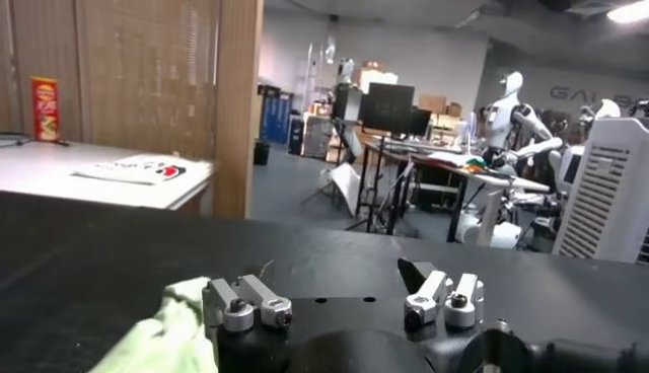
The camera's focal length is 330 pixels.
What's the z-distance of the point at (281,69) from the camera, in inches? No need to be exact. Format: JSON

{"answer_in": 249}

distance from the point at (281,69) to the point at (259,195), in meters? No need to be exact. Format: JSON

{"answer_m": 3.56}

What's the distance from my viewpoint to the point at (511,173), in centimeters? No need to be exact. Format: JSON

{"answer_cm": 260}

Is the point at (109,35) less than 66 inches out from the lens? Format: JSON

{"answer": true}

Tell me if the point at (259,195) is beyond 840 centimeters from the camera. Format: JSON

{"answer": false}

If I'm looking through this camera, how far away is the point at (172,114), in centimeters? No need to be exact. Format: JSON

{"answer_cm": 136}

